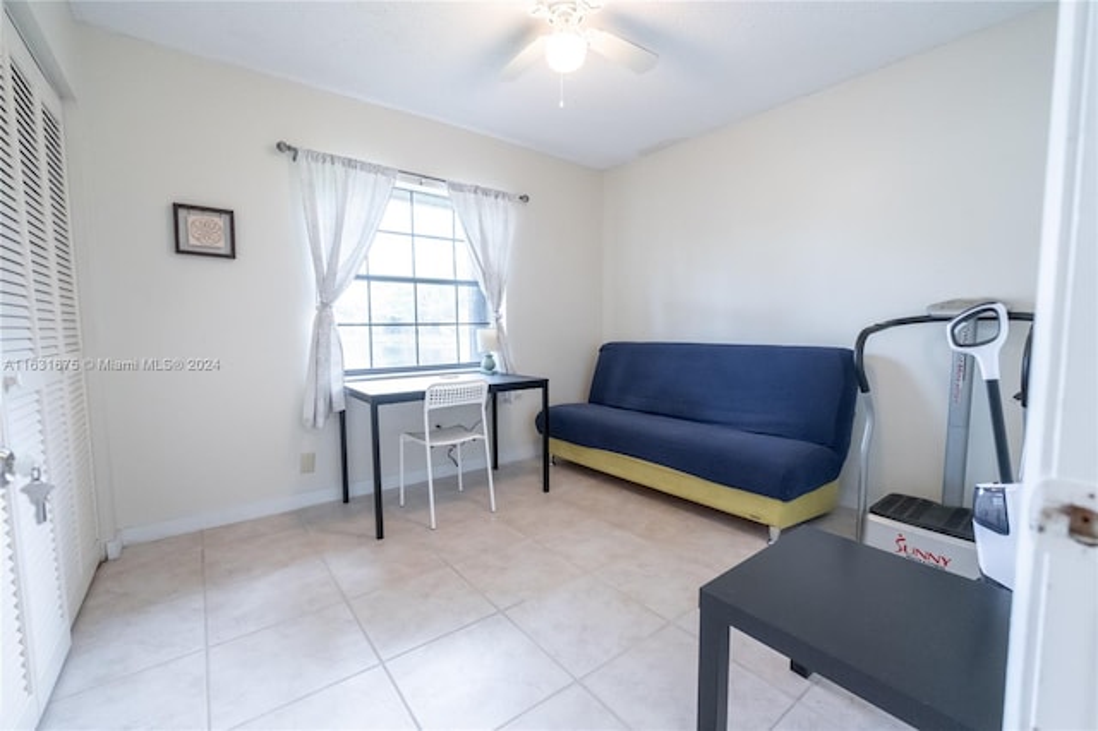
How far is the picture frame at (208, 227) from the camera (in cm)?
248.0
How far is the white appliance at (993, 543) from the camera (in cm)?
127.6
